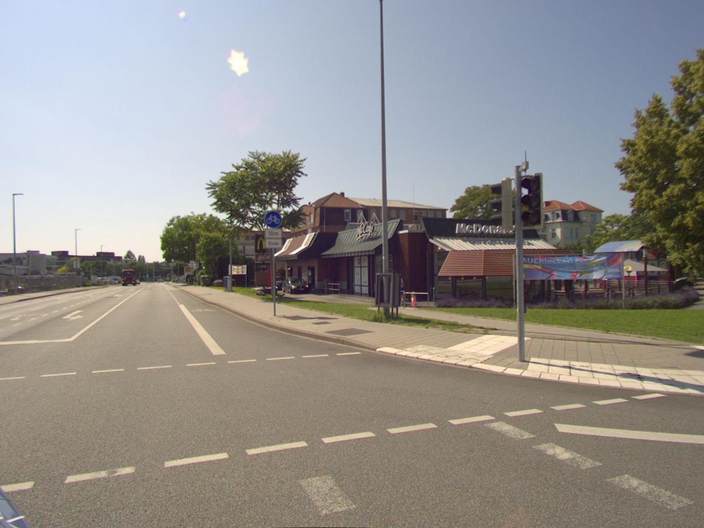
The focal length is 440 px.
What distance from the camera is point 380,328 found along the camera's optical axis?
10.8 m

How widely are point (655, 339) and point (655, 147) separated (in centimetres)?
1387

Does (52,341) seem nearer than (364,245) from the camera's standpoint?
Yes

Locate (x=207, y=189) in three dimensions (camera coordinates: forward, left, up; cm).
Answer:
(2465, 830, 413)

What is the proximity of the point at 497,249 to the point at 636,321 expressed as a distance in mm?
14835

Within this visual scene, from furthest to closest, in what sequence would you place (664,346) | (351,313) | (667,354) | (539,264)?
(539,264) > (351,313) > (664,346) > (667,354)

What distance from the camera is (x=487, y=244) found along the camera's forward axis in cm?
2932

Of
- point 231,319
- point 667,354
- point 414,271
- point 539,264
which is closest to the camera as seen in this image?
point 667,354

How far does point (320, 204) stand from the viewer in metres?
75.8

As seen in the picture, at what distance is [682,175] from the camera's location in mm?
18458

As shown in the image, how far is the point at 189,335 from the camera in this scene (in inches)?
420

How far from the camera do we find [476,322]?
12247mm

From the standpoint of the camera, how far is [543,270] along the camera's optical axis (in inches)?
707

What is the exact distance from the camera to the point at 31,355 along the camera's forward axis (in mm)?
7739

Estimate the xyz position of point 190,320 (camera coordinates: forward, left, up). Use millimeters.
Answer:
(14538, 5443, -1835)

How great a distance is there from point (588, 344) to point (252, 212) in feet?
64.4

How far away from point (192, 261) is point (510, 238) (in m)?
54.4

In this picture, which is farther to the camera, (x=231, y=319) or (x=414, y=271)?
(x=414, y=271)

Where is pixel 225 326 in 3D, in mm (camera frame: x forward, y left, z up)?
(12747, 3749, -1779)

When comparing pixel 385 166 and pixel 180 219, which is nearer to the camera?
pixel 385 166

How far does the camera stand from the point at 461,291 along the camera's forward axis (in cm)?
3036

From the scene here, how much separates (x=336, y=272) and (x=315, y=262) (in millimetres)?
2084

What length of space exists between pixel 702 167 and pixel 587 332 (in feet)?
39.1
